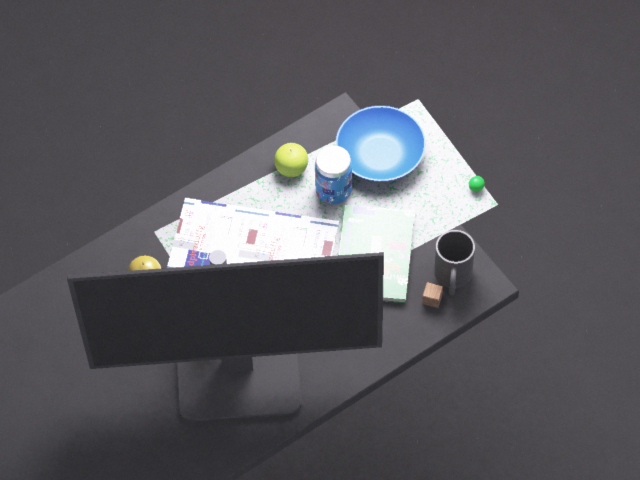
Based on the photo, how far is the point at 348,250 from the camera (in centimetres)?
364.6

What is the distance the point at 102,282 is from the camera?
3.198m

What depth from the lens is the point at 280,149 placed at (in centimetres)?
372.0

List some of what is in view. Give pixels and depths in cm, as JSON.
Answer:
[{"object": "mug", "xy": [454, 259], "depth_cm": 364.6}, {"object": "cube", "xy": [432, 295], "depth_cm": 357.7}]

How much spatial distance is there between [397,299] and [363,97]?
1315 millimetres

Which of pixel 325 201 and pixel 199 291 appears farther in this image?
pixel 325 201

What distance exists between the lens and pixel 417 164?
12.177 feet

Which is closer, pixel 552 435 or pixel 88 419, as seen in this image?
pixel 88 419

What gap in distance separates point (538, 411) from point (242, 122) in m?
1.041

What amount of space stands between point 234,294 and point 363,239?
46.1 cm

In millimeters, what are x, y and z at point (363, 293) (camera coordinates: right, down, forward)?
(73, 90, 3295)

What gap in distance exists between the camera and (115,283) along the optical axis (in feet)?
10.512

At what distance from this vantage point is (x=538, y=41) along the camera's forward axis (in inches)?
193.27

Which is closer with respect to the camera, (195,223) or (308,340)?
(308,340)

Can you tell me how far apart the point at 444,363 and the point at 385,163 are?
827 mm

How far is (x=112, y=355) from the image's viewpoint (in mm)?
3417

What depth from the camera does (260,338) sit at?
340.5cm

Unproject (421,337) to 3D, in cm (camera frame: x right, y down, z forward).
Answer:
(18.5, 17.8, 356.8)
